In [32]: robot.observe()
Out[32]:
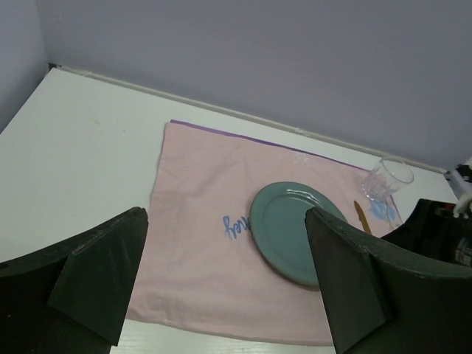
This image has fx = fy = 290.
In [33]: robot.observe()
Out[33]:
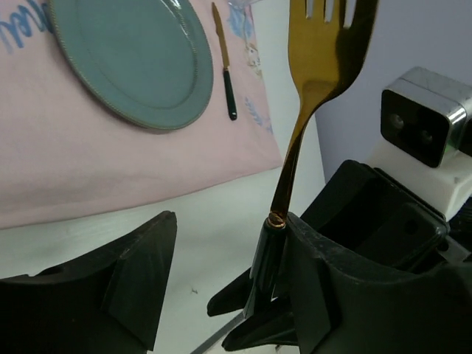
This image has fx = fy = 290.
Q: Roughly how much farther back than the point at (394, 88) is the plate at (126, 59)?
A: ~173 millimetres
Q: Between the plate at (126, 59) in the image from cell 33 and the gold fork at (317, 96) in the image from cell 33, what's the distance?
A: ~282 millimetres
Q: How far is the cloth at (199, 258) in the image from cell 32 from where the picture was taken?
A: ~451 millimetres
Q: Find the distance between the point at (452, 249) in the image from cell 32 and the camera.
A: ~352 millimetres
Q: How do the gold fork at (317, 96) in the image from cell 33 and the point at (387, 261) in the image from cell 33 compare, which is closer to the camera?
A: The gold fork at (317, 96) in the image from cell 33
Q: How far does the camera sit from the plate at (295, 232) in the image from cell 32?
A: ~541 millimetres
